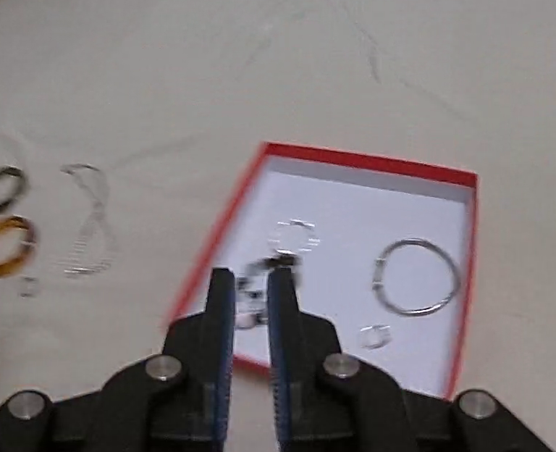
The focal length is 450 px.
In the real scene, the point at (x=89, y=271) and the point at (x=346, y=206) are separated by ten inches, point to point.
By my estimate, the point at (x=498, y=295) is thirteen inches from the camera.
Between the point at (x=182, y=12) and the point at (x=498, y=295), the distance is twenty-six inches.
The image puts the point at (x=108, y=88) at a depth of twenty-three inches.
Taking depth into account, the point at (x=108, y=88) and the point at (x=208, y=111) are seven inches apart.
